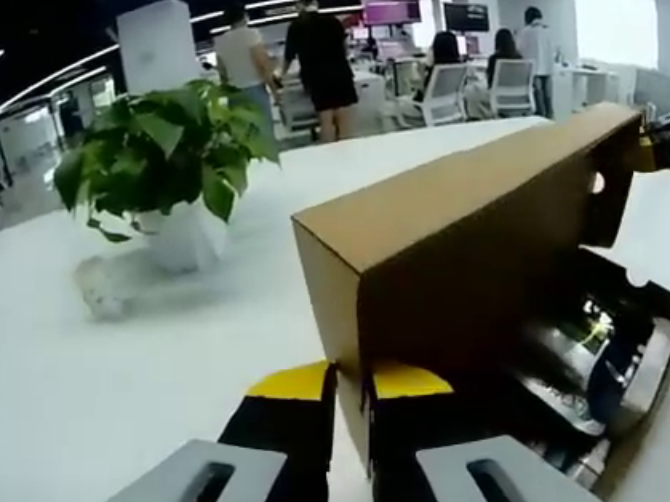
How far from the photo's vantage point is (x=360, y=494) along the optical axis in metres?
0.223

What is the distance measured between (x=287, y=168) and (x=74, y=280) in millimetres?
614

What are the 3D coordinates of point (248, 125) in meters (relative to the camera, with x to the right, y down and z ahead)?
(-0.142, -0.199, 0.508)

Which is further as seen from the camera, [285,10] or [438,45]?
[285,10]

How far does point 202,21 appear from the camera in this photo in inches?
190.02

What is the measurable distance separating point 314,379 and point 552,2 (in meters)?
6.887

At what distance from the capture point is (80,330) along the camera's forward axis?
0.423m

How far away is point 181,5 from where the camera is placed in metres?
3.950

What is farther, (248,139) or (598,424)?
(248,139)

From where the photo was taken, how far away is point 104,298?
1.401 ft

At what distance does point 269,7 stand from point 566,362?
6.755m

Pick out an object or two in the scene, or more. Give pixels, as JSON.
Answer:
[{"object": "raised brown cardboard lid", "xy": [467, 224]}, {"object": "white table", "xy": [35, 376]}, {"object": "potted green plant", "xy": [160, 160]}]

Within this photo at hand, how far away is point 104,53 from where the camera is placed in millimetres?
3885

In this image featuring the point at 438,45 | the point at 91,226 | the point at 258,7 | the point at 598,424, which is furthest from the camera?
the point at 258,7

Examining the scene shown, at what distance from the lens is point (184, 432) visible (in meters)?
0.286

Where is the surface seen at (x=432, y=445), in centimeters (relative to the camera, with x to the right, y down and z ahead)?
(2.1, 4.5, 6.5)

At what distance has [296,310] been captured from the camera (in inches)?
16.73

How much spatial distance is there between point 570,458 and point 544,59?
12.802 feet
